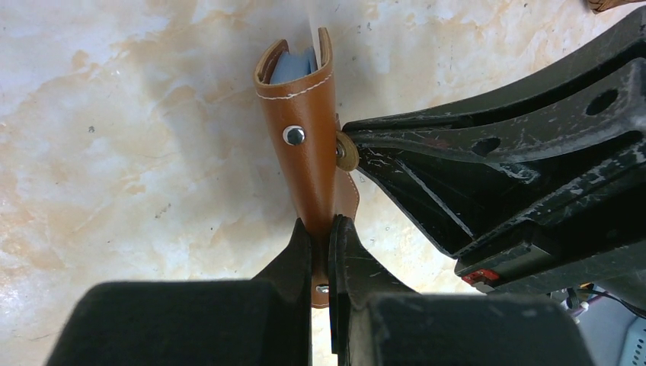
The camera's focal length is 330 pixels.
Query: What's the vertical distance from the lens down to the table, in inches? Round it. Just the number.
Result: 6
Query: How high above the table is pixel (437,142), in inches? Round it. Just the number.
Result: 3
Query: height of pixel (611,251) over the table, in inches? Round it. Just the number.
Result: 5
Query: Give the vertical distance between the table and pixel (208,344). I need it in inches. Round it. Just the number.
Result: 5
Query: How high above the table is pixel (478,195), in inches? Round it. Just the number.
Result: 3
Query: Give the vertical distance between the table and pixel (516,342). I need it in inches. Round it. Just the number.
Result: 6
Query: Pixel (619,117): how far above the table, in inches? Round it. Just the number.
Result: 5
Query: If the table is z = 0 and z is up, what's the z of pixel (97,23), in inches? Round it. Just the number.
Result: 0
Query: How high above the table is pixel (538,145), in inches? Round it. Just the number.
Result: 4
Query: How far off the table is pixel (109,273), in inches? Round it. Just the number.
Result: 0
